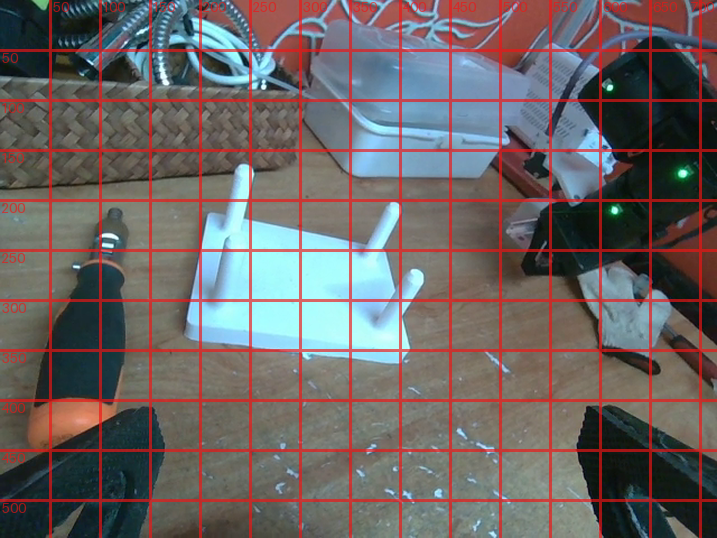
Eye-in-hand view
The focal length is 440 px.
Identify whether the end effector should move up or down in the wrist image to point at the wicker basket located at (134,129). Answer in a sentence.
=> I'd say up.
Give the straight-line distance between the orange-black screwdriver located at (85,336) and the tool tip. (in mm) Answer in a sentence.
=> The fingertips are 193 mm from the orange-black screwdriver located at (85,336).
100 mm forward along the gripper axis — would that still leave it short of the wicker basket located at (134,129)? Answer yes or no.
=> Yes.
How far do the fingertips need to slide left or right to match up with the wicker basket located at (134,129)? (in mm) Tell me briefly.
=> 181 mm left, roughly.
